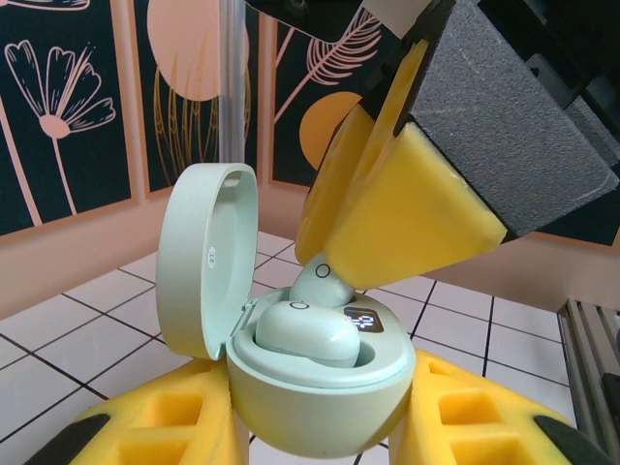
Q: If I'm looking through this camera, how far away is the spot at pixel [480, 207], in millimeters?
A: Maybe 82 millimeters.
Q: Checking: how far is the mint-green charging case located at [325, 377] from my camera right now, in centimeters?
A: Estimated at 6.4 centimeters.
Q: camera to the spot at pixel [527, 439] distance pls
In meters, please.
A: Depth: 0.056 meters.
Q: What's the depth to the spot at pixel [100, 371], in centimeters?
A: Looks like 44.7 centimeters.
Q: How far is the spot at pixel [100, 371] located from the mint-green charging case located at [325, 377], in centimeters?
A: I'd say 47.6 centimeters.
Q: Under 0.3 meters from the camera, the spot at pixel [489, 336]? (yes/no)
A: No
